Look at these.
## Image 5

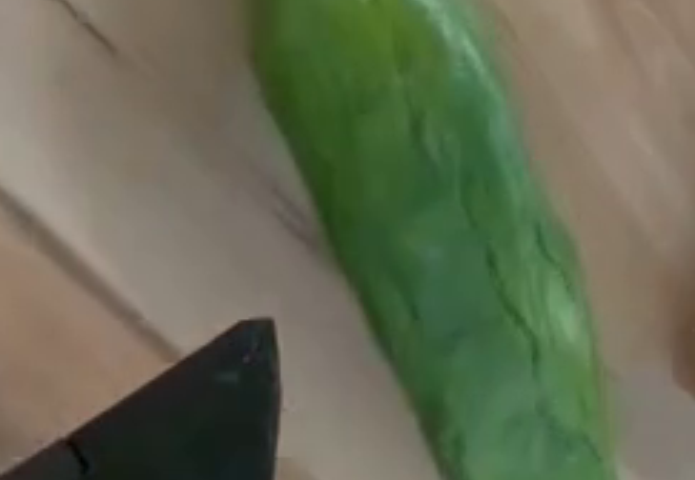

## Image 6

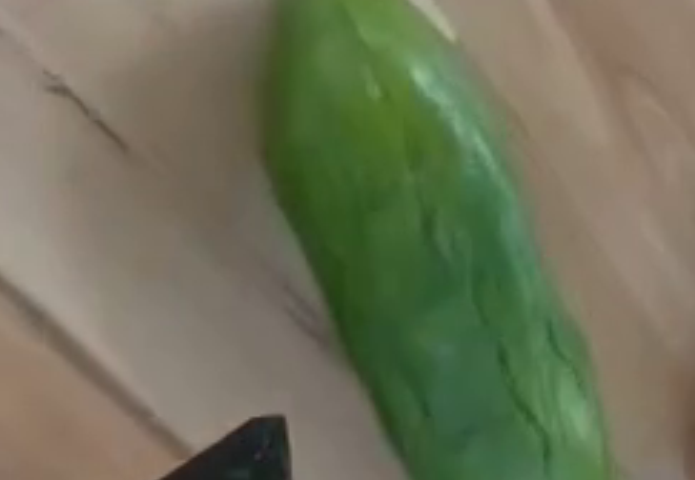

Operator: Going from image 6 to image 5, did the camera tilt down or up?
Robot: down
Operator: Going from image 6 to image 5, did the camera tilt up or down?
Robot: down
